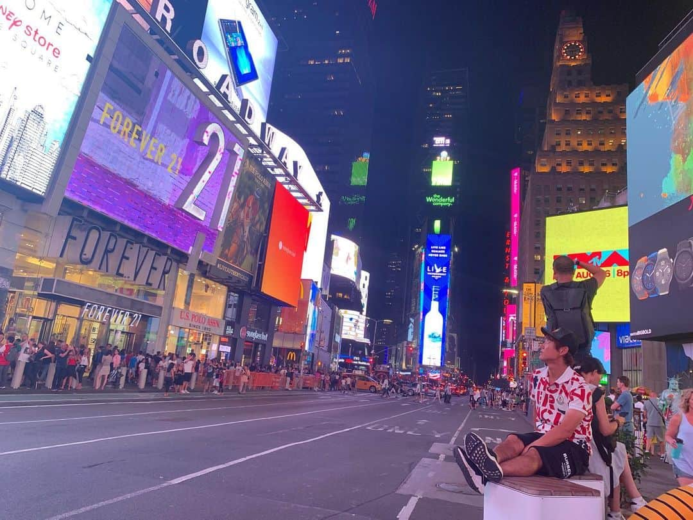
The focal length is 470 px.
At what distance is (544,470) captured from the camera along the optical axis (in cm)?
364

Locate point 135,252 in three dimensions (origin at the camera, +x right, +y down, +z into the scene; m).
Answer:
(-12.63, -0.44, 28.25)

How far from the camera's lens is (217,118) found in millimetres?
30438

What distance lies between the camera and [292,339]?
190 ft

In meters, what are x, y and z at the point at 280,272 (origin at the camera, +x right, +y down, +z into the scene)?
(-6.46, 1.23, 46.31)

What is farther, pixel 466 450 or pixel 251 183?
pixel 251 183

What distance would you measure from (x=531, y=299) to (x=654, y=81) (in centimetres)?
3797

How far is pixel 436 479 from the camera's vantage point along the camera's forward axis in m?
8.08

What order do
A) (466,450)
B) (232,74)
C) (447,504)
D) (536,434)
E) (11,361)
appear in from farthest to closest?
(232,74) → (11,361) → (447,504) → (536,434) → (466,450)

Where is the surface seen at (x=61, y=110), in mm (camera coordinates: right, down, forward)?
(-11562, -6087, 19156)

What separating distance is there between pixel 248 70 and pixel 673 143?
29.0 m

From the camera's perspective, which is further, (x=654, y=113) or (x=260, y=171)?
(x=260, y=171)

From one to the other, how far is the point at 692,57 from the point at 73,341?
31.2 m

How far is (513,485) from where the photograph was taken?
10.5 feet

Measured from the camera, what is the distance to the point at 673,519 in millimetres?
1962

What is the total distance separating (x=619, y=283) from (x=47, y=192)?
124 ft

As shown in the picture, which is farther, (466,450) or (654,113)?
(654,113)

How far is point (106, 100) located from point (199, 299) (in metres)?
18.6

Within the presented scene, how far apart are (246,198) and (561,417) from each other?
3614 cm

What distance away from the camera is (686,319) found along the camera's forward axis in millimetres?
17438

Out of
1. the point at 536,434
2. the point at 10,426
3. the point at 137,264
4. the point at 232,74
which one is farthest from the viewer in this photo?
the point at 232,74

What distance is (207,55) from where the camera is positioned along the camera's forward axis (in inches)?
1177

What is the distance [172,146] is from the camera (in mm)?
26562
